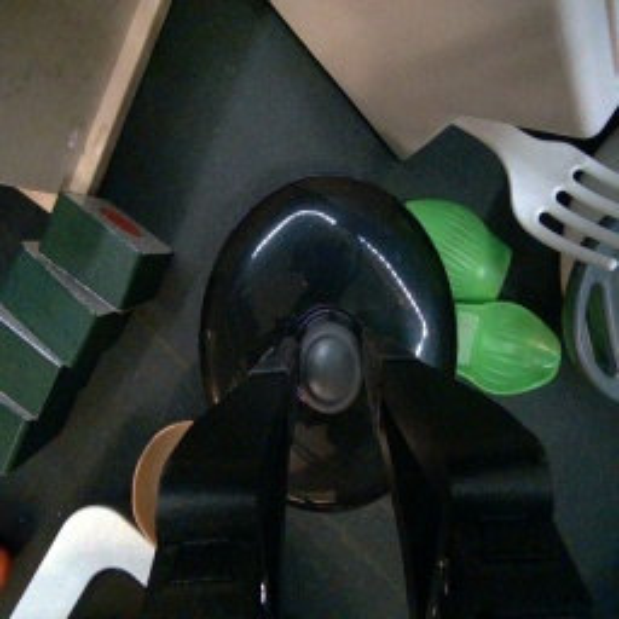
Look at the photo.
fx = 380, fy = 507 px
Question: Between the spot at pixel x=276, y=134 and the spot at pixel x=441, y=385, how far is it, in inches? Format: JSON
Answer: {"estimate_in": 5.5}

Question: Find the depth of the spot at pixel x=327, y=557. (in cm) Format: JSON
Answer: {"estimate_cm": 18.7}

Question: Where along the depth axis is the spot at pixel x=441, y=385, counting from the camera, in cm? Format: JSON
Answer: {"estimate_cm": 9.7}

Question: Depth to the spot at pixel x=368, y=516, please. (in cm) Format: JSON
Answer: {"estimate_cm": 18.5}

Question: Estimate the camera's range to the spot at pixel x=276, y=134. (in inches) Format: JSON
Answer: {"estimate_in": 7.7}

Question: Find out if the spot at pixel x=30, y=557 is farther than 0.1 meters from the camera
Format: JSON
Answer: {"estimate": true}

